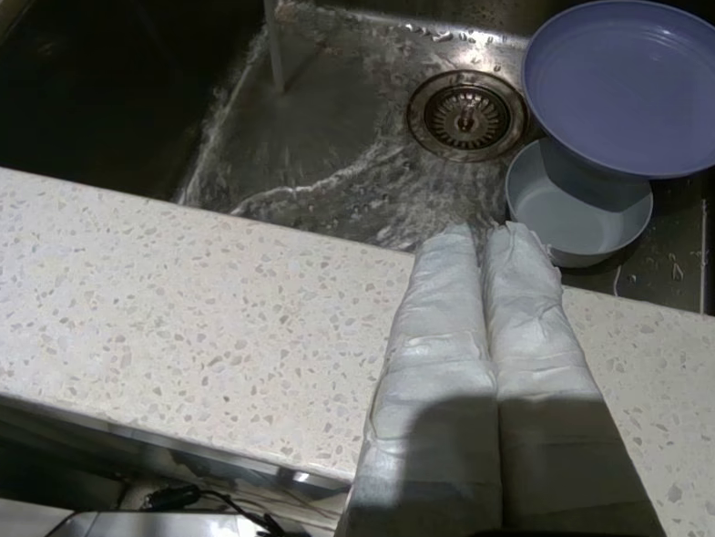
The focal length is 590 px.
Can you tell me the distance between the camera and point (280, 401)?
0.756 ft

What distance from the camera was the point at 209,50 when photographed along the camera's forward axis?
56.7cm

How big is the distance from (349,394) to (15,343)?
141 mm

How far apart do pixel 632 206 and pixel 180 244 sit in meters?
0.369

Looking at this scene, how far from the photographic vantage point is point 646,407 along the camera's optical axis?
209mm

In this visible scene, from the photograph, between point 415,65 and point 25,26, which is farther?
point 415,65

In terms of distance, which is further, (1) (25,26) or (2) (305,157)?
(2) (305,157)

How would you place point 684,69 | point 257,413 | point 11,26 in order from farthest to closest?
point 684,69, point 11,26, point 257,413

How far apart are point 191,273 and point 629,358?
0.608 ft

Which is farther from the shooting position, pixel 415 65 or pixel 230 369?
pixel 415 65

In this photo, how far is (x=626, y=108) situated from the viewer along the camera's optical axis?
1.545ft

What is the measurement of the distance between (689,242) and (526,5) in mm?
277

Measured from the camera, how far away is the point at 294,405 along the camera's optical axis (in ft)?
0.751

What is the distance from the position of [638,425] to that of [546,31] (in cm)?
39.9

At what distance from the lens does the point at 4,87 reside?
36.9 cm

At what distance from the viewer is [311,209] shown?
0.523m

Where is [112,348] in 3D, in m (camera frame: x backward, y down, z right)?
(-0.250, 0.033, -0.099)

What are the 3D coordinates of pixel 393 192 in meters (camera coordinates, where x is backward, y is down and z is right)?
(-0.526, -0.067, 0.033)

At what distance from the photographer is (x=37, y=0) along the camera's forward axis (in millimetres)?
384

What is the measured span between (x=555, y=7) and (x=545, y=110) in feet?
0.495

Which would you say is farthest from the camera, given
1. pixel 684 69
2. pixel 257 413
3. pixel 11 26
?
pixel 684 69

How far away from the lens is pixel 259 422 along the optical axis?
8.96 inches

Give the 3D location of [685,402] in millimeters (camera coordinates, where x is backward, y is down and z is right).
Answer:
(-208, 50, 123)
